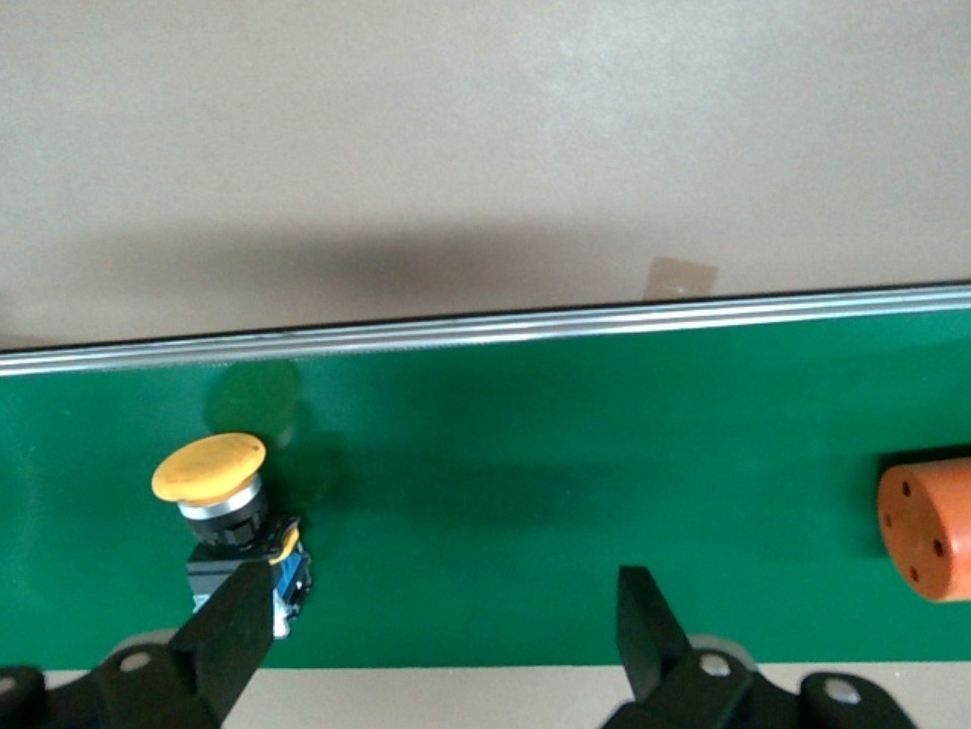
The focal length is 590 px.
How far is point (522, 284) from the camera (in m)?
0.271
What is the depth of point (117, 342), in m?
0.296
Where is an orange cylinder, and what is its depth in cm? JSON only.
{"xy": [921, 497], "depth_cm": 18.9}
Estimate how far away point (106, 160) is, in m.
0.266
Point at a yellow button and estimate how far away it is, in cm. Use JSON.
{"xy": [214, 467], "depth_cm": 20.8}
